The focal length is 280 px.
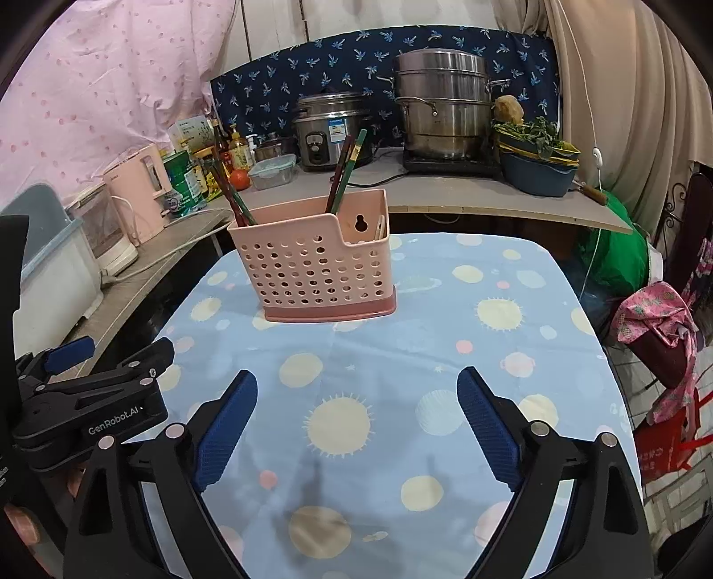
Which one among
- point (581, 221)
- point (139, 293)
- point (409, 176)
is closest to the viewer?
point (139, 293)

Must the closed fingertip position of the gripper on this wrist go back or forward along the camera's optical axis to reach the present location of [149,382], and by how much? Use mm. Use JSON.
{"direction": "back", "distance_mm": 39}

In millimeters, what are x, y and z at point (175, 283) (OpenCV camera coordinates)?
(-469, -40, 597)

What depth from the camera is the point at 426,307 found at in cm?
35.0

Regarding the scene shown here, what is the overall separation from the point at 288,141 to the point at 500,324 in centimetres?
99.6

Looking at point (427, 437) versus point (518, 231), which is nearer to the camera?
point (427, 437)

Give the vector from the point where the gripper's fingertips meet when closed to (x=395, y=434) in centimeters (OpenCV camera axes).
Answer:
(3.3, 8.7, 10.2)

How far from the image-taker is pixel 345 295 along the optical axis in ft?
1.102

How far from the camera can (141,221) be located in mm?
544

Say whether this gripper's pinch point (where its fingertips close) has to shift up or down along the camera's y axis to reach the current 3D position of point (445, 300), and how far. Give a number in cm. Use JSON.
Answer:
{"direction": "up", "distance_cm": 3.5}

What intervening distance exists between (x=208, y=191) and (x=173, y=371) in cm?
80.3

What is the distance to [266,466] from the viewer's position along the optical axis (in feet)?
0.715

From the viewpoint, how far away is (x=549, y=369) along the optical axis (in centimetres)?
24.7

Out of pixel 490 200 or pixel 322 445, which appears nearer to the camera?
pixel 322 445

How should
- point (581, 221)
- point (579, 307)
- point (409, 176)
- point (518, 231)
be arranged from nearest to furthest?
point (579, 307)
point (581, 221)
point (518, 231)
point (409, 176)

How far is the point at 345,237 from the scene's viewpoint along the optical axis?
0.349 meters

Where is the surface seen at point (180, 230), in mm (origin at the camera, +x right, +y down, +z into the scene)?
(-447, -174, 573)

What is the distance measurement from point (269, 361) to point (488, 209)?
496 millimetres

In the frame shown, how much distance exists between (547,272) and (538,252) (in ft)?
0.211

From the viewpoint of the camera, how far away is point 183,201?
694 millimetres

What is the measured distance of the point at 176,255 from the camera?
46.9 cm

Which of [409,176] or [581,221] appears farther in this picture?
[409,176]

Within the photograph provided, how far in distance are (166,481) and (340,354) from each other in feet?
0.879

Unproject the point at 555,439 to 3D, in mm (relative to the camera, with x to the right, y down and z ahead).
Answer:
(60, 43, 60)

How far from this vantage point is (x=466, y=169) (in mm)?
644

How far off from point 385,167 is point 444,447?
0.791m

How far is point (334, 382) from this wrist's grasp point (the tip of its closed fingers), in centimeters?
16.7
